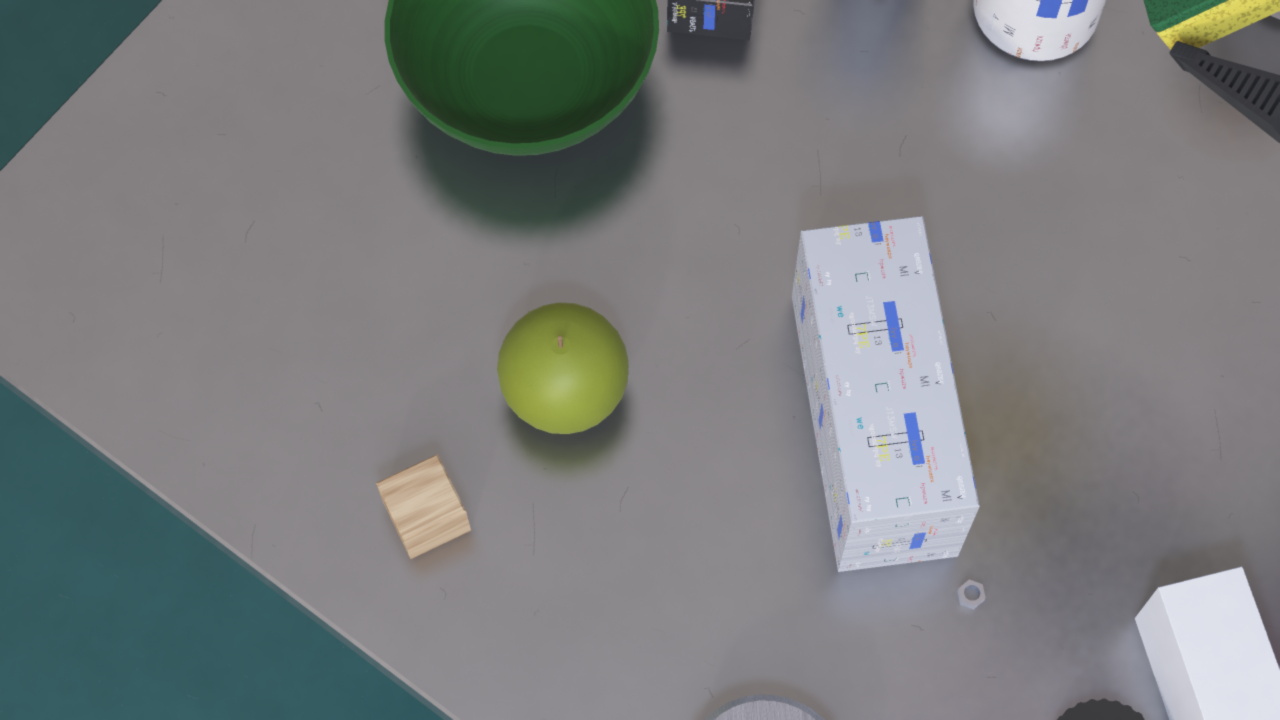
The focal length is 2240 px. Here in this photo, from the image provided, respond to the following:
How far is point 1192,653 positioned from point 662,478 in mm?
292

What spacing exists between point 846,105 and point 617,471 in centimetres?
25.9

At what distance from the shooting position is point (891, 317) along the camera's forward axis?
1.152 m

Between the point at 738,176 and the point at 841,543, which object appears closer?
the point at 841,543

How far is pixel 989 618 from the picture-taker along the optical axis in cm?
118.5

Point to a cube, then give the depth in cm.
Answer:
(424, 506), 117.3 cm

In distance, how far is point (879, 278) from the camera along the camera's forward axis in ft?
3.805

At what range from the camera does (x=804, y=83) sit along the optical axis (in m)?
1.303

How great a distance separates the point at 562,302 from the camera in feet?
3.950

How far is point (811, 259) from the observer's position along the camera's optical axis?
116.4cm

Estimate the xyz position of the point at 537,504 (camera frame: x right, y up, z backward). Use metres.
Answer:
(-0.055, -0.078, -1.210)

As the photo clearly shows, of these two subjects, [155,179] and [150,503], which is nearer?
[155,179]

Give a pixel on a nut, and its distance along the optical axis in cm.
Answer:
[972, 586], 118.7 cm

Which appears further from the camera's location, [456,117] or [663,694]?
[456,117]

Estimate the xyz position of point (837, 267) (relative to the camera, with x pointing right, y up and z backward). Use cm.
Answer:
(10.2, 4.8, -116.2)

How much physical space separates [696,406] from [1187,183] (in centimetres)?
31.1

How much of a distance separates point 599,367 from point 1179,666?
332 millimetres

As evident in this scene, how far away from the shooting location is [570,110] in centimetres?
129.2

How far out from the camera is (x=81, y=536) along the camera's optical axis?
201.8cm
